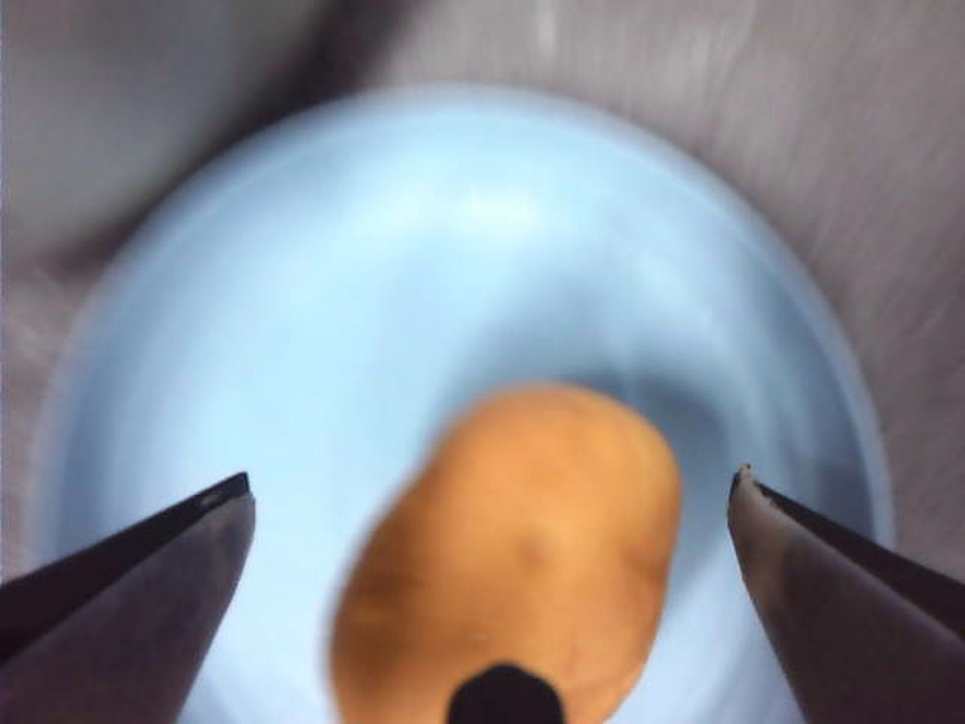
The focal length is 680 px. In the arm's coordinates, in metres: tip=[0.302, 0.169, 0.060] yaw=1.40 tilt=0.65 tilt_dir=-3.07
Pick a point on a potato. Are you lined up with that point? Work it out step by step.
Potato: at (514, 551)
Going straight down, the gripper lands at: (493, 491)
Offset right in the image ≈ 0.006 m
Offset up in the image ≈ -0.011 m
Image right, in the arm's axes = (cos(yaw), sin(yaw)) = (cos(1.40), sin(1.40)) = (0.170, 0.985)
Image up, in the arm's axes = (-sin(yaw), cos(yaw)) = (-0.985, 0.170)
Move = offset right × image right + offset up × image up = 0.006 × (0.170, 0.985) + (-0.011) × (-0.985, 0.170) = (0.012, 0.004) m
Goal = tip + move = (0.302, 0.169) + (0.012, 0.004) = (0.314, 0.173) m
Length of the move = √(0.012² + 0.004²) = 0.013 m
Lined up (within 0.02 m)? 0.013 < 0.02, so yes
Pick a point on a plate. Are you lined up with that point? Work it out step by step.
Plate: at (302, 331)
Going straight down, the gripper lands at: (493, 491)
Offset right in the image ≈ -0.061 m
Offset up in the image ≈ 0.046 m
Image right, in the arm's axes = (cos(yaw), sin(yaw)) = (cos(1.40), sin(1.40)) = (0.170, 0.985)
Image up, in the arm's axes = (-sin(yaw), cos(yaw)) = (-0.985, 0.170)
Move = offset right × image right + offset up × image up = -0.061 × (0.170, 0.985) + 0.046 × (-0.985, 0.170) = (-0.056, -0.052) m
Goal = tip + move = (0.302, 0.169) + (-0.056, -0.052) = (0.246, 0.117) m
Length of the move = √((-0.056)² + (-0.052)²) = 0.076 m
Lined up (within 0.02 m)? 0.076 ≥ 0.02, so no
